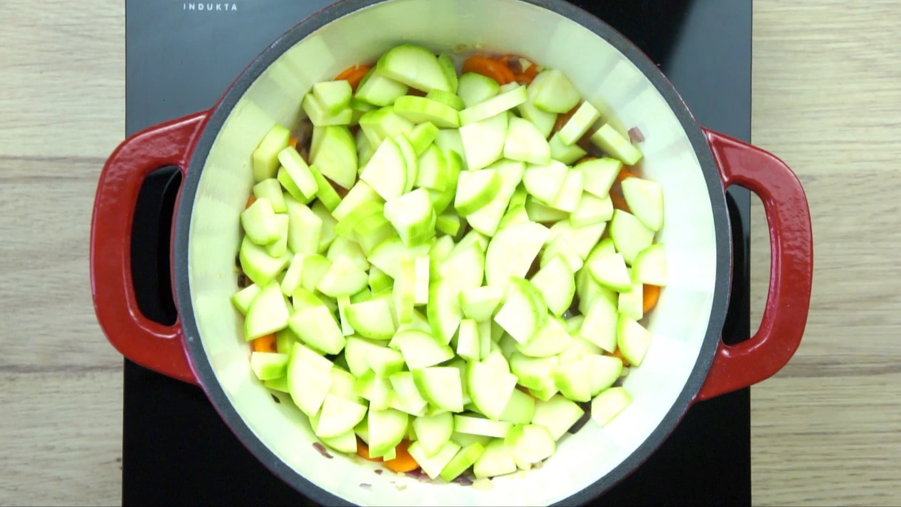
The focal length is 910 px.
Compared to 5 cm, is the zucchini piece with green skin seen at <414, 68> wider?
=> No.
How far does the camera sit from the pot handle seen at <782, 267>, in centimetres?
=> Its depth is about 40.0 cm.
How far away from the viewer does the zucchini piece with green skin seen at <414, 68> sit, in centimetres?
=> Roughly 43.5 cm from the viewpoint.
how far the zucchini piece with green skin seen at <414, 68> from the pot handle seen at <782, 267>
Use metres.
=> Roughly 0.192 m.
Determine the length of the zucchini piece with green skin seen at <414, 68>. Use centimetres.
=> Estimated 3.5 cm.
